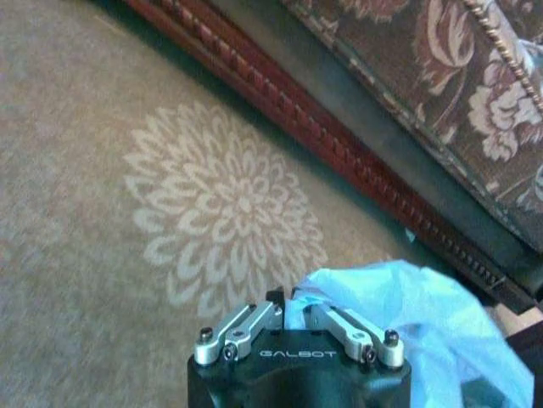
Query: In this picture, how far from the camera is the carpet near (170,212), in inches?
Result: The carpet near (170,212) has a depth from the camera of 17.6 in.
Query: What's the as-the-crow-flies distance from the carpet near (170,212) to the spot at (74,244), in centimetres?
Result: The carpet near (170,212) and the spot at (74,244) are 13.5 cm apart.
